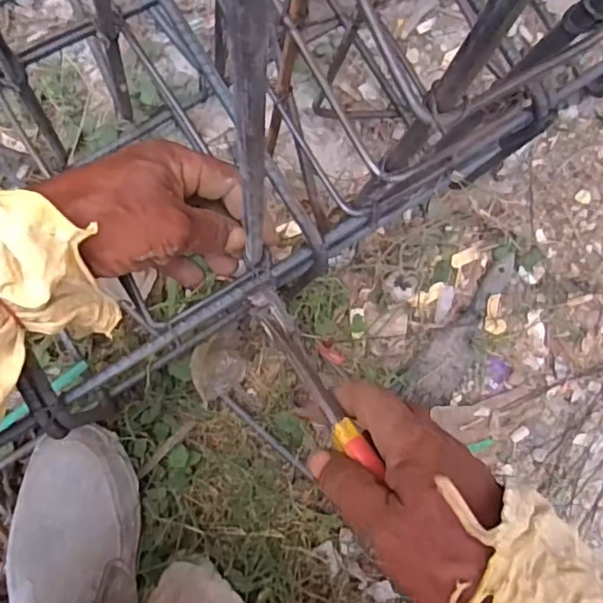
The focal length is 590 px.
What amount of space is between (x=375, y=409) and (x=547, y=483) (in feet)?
1.179

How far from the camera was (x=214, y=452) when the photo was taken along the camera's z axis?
21.88 inches

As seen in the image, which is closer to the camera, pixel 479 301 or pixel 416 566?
pixel 416 566

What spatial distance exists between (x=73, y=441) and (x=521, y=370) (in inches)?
16.95

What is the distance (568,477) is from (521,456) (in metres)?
0.048

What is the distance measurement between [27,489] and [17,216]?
0.990 feet

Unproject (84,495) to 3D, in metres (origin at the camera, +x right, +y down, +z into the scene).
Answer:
(-0.173, 0.155, 0.468)

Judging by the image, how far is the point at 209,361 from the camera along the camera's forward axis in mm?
541

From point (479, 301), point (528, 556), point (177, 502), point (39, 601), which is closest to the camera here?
point (528, 556)

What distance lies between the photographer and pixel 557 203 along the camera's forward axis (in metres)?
0.616

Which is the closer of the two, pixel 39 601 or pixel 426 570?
pixel 426 570

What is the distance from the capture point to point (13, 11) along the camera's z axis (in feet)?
1.946

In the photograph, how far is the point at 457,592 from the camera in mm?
243

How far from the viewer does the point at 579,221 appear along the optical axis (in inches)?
24.14

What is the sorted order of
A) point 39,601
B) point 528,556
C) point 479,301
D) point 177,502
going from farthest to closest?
point 479,301 → point 177,502 → point 39,601 → point 528,556

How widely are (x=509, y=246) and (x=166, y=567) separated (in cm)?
44.7

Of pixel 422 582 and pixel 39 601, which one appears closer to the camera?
pixel 422 582

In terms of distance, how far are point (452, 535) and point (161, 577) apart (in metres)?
0.344

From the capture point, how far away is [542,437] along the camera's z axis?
0.588 metres

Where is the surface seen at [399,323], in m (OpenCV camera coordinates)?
(0.099, 0.022, 0.593)

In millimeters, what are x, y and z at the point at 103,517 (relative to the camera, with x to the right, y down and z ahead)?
(-157, 171, 464)

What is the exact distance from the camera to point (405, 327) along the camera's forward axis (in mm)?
593

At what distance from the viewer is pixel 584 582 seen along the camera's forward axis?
243mm
